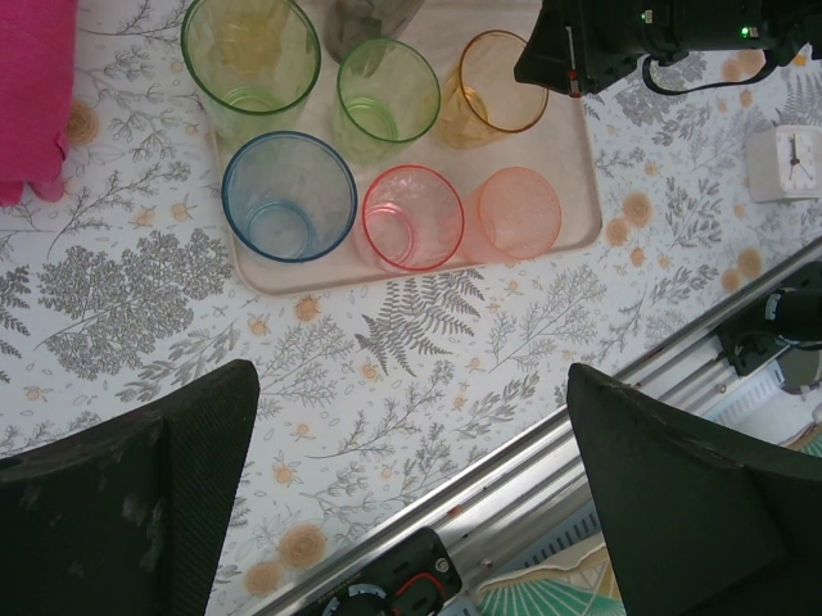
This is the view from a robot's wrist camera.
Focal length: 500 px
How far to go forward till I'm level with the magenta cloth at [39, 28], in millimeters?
291 mm along the approach axis.
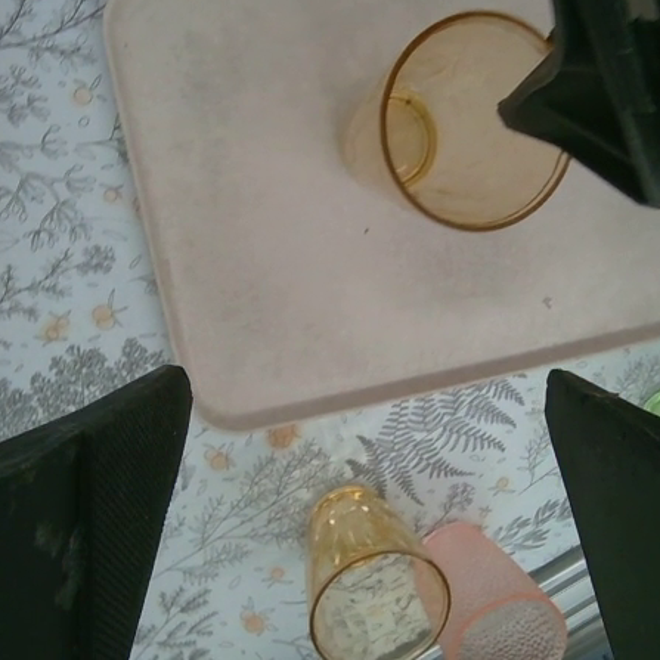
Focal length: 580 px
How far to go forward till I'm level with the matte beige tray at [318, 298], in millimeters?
159 mm along the approach axis.
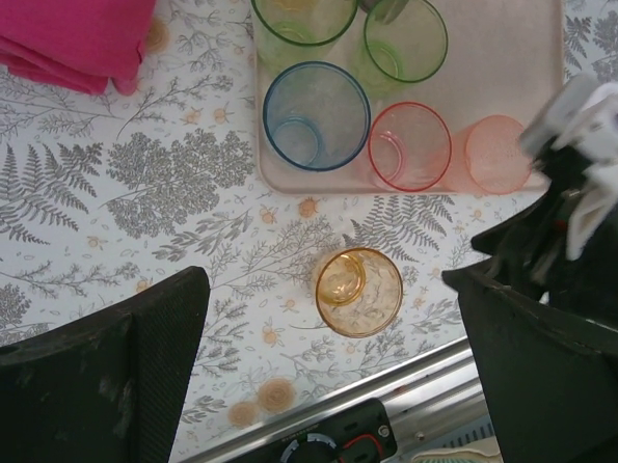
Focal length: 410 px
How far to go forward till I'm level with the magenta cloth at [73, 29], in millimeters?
251 mm along the approach axis.
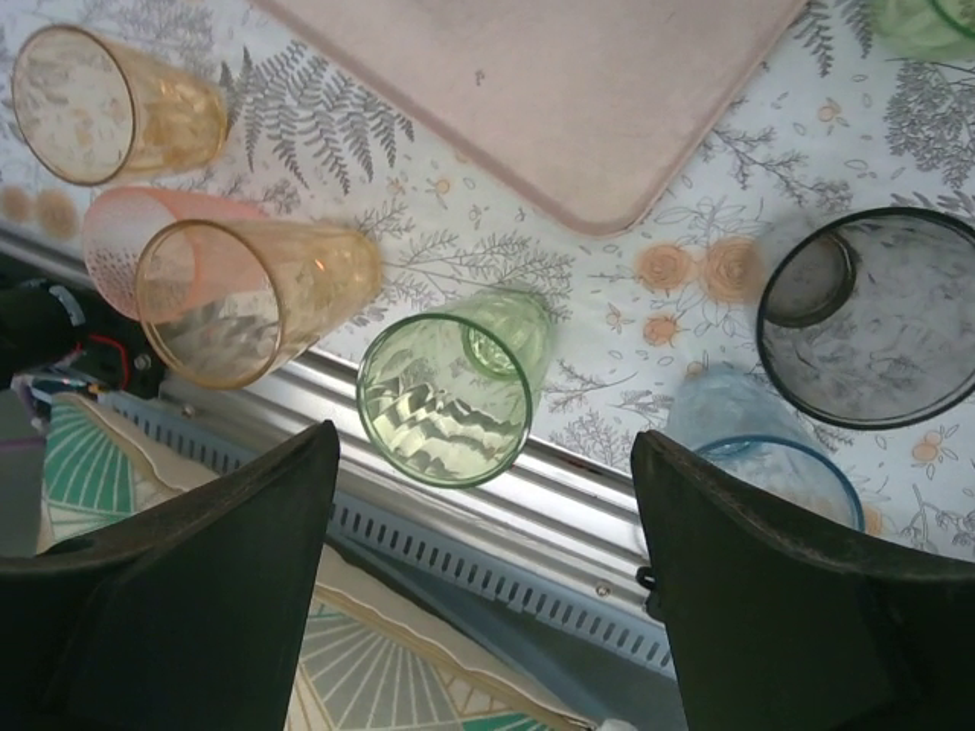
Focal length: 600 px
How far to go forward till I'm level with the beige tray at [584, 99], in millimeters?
256 mm along the approach axis.
